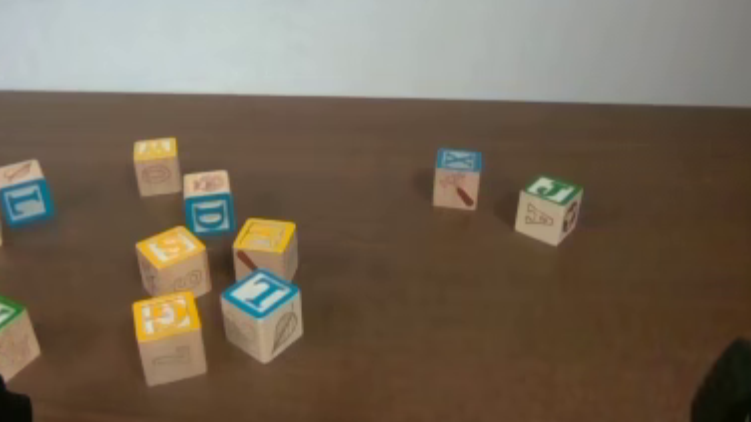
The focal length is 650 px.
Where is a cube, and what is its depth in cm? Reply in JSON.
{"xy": [260, 299], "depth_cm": 32.7}
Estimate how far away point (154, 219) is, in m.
0.447
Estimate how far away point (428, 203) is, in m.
0.460
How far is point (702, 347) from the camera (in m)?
0.334
